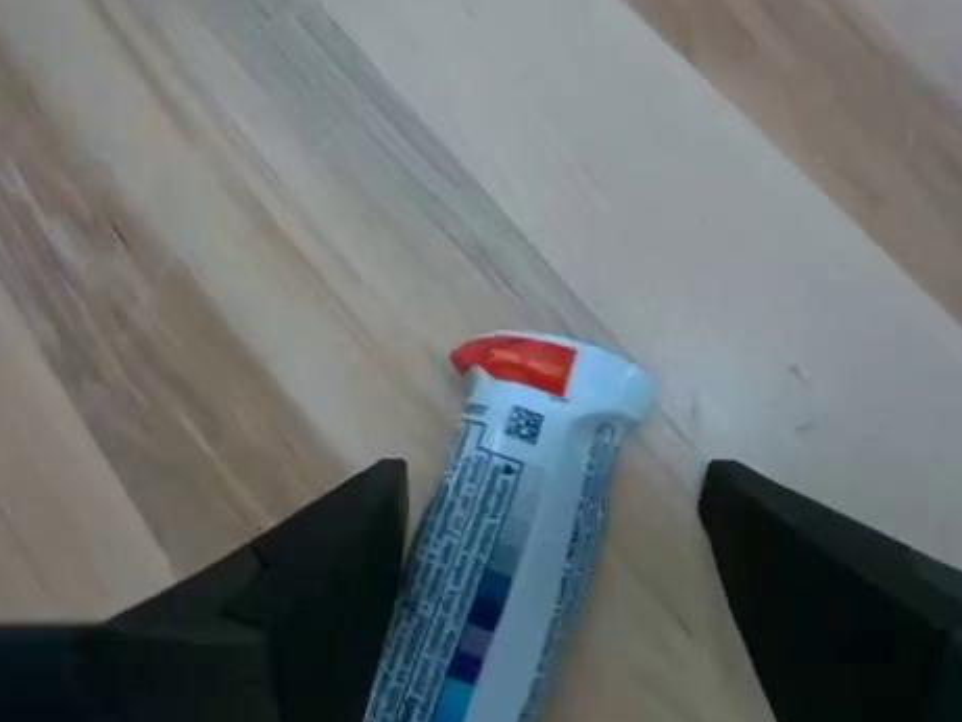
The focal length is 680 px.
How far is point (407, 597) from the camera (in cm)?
9.7
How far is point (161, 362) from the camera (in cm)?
12.3
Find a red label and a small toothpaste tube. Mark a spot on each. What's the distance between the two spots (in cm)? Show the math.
Red label: pixel (528, 362), depth ~ 9.8 cm
Small toothpaste tube: pixel (506, 547), depth ~ 9.4 cm
Offset in the image plane ~ 2.6 cm
Depth offset = 9.8 - 9.4 = 0.4 cm
Straight-line distance = sqrt(offset in the image plane**2 + depth offset**2) = sqrt(2.6**2 + 0.4**2) = 2.6 cm
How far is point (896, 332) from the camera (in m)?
0.103
